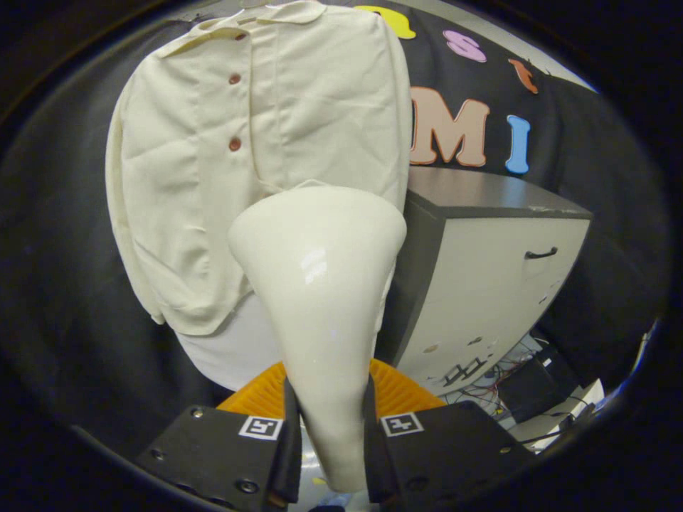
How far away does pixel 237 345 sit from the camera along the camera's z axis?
0.29 meters

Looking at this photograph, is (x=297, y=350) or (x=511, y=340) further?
(x=511, y=340)

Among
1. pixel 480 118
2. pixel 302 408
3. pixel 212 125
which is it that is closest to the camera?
pixel 302 408

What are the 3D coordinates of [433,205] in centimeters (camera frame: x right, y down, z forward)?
(9.9, -6.3, 22.8)

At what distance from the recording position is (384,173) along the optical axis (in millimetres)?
227

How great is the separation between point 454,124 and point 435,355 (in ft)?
2.52

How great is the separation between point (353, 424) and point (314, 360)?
50 millimetres

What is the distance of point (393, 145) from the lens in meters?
0.21

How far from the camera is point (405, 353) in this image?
388 mm

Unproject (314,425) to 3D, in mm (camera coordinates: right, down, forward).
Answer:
(-14, 103, 88)

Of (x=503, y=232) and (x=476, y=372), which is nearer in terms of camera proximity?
(x=503, y=232)

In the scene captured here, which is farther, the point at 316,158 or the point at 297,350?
the point at 316,158

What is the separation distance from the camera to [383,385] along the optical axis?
0.10 metres

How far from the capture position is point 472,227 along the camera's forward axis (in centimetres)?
24.5

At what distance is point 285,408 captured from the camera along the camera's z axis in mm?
76

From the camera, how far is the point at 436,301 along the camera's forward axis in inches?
12.16

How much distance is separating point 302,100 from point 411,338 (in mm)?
421

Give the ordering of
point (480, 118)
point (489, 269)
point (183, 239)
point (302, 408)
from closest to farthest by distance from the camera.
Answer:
point (302, 408), point (183, 239), point (489, 269), point (480, 118)

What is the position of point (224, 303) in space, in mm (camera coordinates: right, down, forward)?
(-152, 70, 265)

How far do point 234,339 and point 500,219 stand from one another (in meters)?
0.42

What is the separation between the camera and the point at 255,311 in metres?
0.28

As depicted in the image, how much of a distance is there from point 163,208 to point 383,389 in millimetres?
280

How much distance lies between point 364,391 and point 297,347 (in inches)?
1.73
